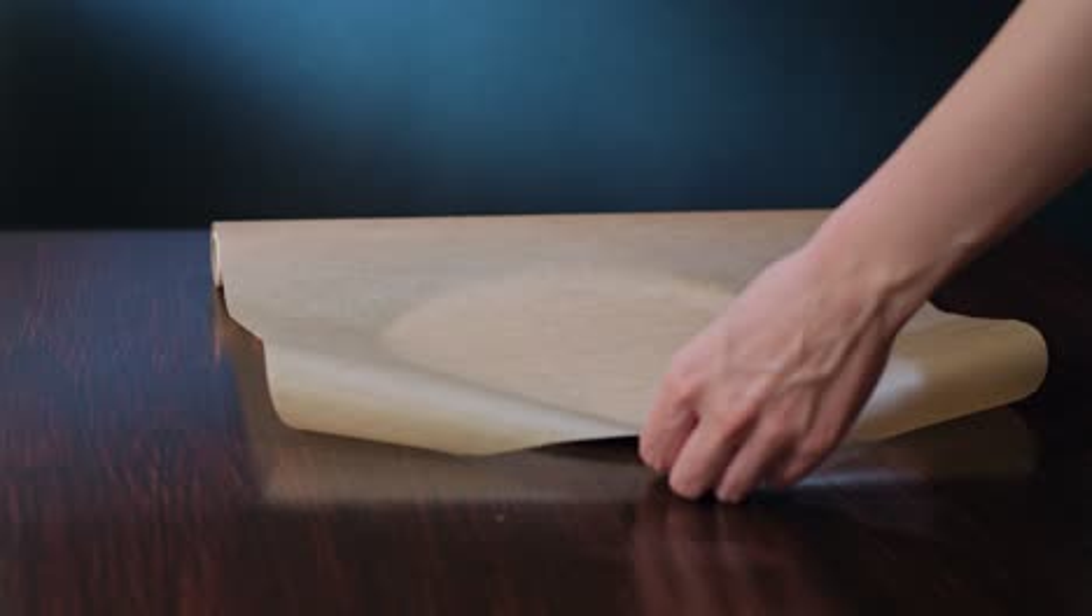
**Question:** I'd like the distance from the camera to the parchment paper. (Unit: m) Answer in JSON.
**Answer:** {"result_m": 1.40}

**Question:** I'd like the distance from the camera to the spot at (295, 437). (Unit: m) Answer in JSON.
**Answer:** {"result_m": 1.25}

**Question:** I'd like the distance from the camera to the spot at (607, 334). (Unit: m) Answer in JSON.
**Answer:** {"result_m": 1.39}

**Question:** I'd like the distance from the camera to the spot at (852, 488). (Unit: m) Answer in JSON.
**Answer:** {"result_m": 1.22}

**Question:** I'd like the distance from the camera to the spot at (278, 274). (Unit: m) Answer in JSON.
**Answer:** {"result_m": 1.46}

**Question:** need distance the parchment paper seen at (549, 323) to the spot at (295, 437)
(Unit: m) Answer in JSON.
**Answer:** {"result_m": 0.20}

